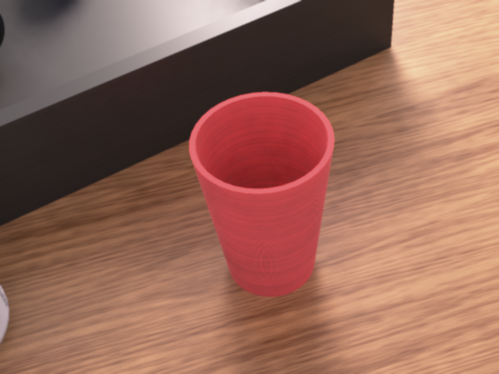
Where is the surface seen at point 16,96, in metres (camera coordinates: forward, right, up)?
(0.601, -0.173, 0.067)

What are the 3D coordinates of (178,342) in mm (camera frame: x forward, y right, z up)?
(450, -40, -87)

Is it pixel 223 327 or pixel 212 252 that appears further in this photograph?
pixel 212 252

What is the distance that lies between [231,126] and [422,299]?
14.6 centimetres

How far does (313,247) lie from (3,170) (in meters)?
0.195

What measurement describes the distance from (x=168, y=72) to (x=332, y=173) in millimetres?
125

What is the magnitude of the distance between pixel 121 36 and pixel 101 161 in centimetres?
15.3

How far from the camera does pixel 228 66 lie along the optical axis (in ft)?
1.762

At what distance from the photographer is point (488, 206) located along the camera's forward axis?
501 millimetres

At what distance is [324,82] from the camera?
59.2cm

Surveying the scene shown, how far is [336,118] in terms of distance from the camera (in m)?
0.565

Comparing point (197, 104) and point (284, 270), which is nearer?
point (284, 270)

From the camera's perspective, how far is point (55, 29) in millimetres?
655

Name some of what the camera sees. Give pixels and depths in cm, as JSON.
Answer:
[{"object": "cup", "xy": [259, 159], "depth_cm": 46.1}]

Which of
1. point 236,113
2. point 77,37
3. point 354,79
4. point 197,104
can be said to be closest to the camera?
point 236,113

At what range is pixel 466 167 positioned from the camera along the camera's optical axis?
524mm

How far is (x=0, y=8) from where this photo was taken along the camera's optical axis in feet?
2.235

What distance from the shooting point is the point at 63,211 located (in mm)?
523
